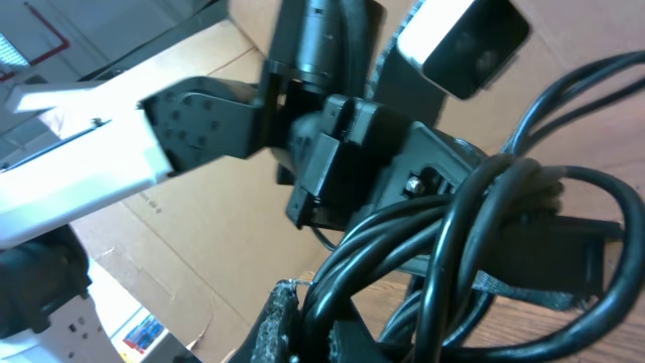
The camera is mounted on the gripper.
Determine whether the surface at (487,100) is positioned farther from the camera than the surface at (189,81). Return JSON. -> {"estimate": true}
What is the depth value of the surface at (316,90), in cm? A rough figure will do. Return JSON. -> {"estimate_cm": 21}
How much distance lies between the surface at (79,347) and the surface at (316,90), point to point, in cm? A rough figure will do. Return JSON. -> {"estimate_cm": 33}
Need to know how much deeper the surface at (45,239) is than the surface at (417,90). Report lengths in cm. A rough figure will do. Return JSON. -> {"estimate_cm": 15}
How far from the camera would you say the surface at (79,347) is, in cm? A rough figure will do. Return JSON. -> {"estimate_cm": 31}
What's the camera depth reading for the surface at (507,250), in cm? A rough figure will do. Return JSON. -> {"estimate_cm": 11}
